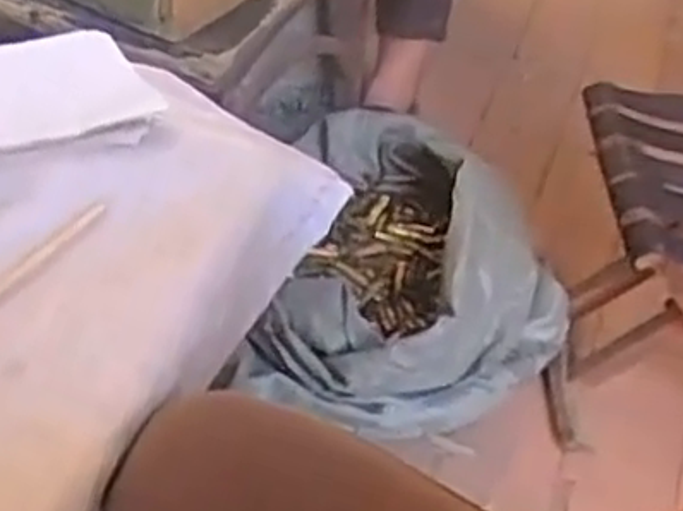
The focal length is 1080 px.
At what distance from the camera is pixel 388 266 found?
1.250 m

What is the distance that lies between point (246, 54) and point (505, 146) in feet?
2.576

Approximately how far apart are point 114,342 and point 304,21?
2.950 ft

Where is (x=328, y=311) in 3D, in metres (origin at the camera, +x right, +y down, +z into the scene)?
(-0.015, 0.060, 1.195)

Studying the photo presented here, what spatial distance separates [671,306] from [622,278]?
0.107 m

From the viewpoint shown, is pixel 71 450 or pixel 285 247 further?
pixel 285 247

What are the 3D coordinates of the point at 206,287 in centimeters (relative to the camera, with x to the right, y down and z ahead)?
(-6.9, 1.6, 55.3)

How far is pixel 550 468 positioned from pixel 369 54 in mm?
582

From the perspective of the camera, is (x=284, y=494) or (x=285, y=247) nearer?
(x=284, y=494)

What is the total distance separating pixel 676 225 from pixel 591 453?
27.7 cm

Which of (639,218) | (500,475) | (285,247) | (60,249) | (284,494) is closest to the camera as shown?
(284,494)

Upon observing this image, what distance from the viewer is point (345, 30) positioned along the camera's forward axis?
1.374 metres

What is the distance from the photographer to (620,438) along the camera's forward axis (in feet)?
4.129

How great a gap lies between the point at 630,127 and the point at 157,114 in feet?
2.375

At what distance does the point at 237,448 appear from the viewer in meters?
0.448

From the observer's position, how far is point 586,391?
1267 millimetres

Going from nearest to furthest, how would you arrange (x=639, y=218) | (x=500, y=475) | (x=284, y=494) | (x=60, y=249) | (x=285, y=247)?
1. (x=284, y=494)
2. (x=60, y=249)
3. (x=285, y=247)
4. (x=639, y=218)
5. (x=500, y=475)

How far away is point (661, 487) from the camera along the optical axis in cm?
124.5

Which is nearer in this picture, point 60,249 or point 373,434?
point 60,249

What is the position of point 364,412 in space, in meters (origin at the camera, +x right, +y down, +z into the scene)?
(0.022, 0.164, 1.173)

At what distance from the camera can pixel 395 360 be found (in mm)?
1138

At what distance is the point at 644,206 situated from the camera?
3.605 feet

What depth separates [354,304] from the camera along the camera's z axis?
3.984 ft
